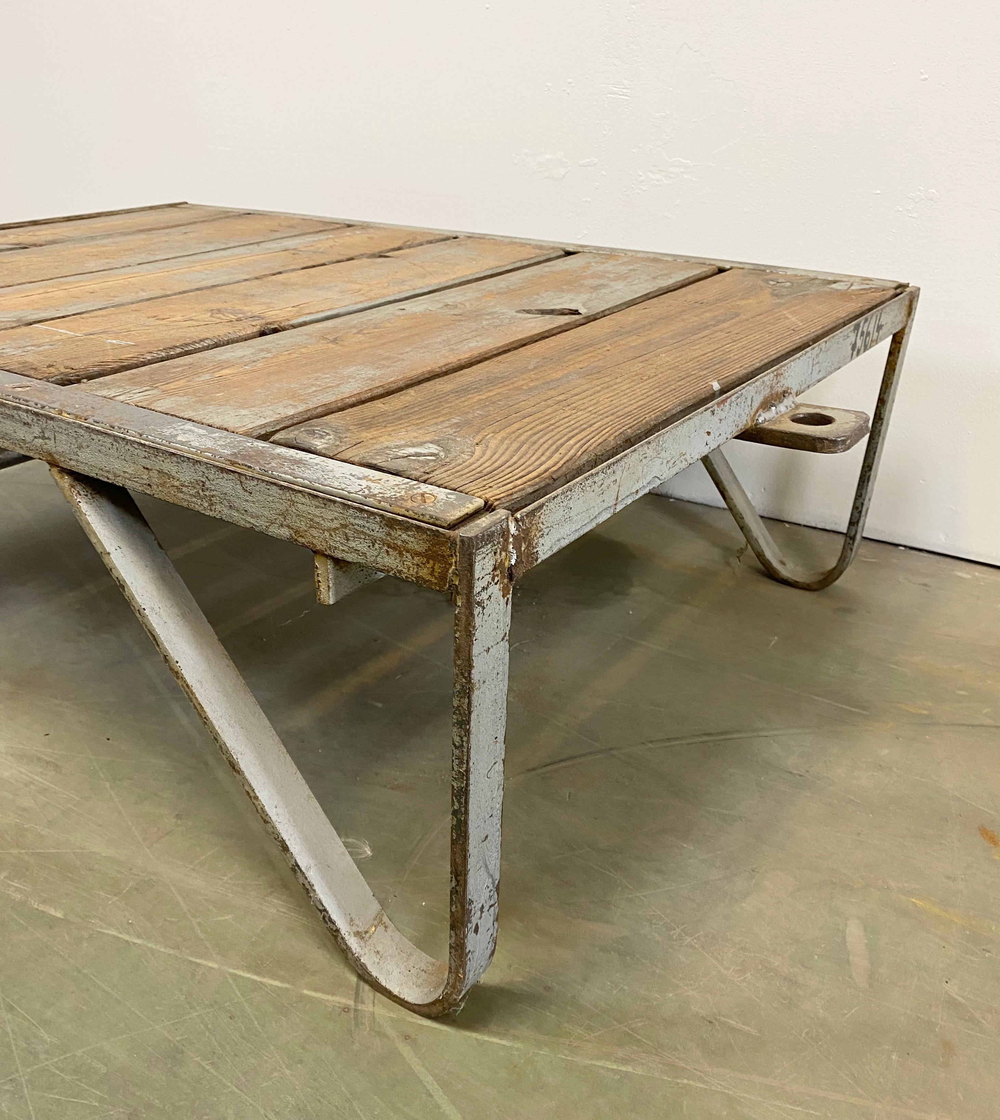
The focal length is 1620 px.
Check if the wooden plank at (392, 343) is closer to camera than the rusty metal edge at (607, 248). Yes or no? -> Yes
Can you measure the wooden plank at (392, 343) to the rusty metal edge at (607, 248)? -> Roughly 0.63 metres
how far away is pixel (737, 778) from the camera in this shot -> Roughly 1.67 metres
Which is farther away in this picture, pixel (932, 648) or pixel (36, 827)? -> Pixel (932, 648)
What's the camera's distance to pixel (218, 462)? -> Roughly 1.24 metres
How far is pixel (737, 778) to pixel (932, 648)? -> Roughly 0.40 metres
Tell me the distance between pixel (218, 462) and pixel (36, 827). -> Roughly 0.53 metres
